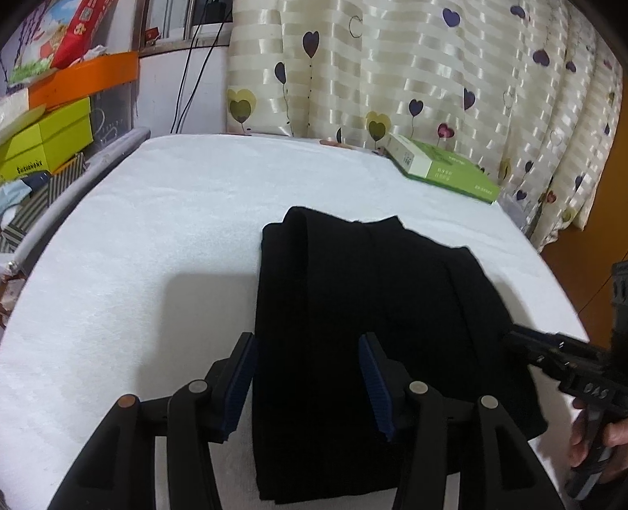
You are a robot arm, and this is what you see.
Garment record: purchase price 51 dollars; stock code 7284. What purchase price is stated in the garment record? The stated purchase price is 51 dollars.
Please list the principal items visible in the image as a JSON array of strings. ["black cloth", "white table", "heart-patterned curtain", "green and white box", "yellow-green box", "orange box", "black gripper fingers", "black handheld device", "hand"]
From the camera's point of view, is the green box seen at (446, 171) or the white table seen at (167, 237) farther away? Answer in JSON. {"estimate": "green box"}
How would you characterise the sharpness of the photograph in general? The photograph is reasonably clear, though slightly soft in its fine detail.
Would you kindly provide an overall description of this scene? A folded black cloth lies on a white surface, with dark gripper fingers reaching in from the bottom edge of the view. Behind it hangs a pale striped curtain decorated with hearts, and boxes are stacked at the left. At the right, a hand is visible beside another black device.
